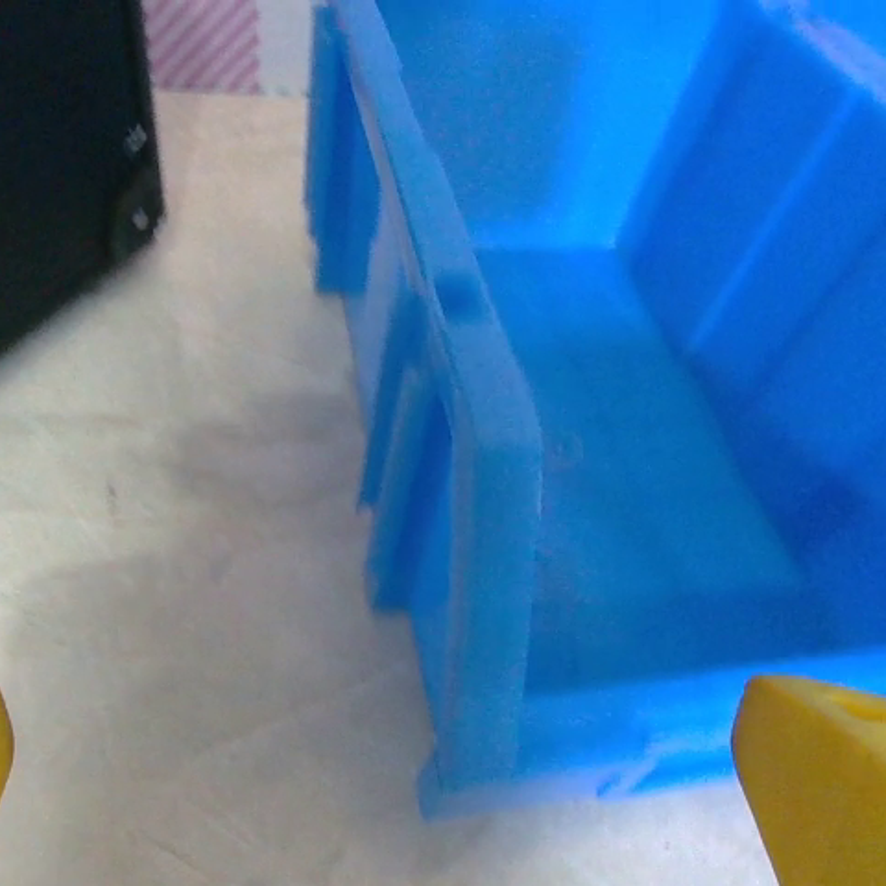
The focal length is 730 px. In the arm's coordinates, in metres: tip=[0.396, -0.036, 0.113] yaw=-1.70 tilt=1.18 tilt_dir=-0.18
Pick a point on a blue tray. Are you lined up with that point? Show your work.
Blue tray: at (643, 240)
Spot straight below the gripper: (317, 874)
Gap right in the image ≈ 0.126 m
Gap up in the image ≈ 0.230 m
Image right, in the arm's axes = (cos(yaw), sin(yaw)) = (cos(-1.70), sin(-1.70)) = (-0.129, -0.992)
Image up, in the arm's axes = (-sin(yaw), cos(yaw)) = (0.992, -0.129)
Move = gap right · image right + gap up · image up = 0.126 · (-0.129, -0.992) + 0.230 · (0.992, -0.129) = (0.212, -0.155) m
Goal = tip + move = (0.396, -0.036) + (0.212, -0.155) = (0.608, -0.191) m
Distance to move = √(0.212² + (-0.155)²) = 0.263 m
Lined up (within 0.02 m)? 0.263 ≥ 0.02, so no
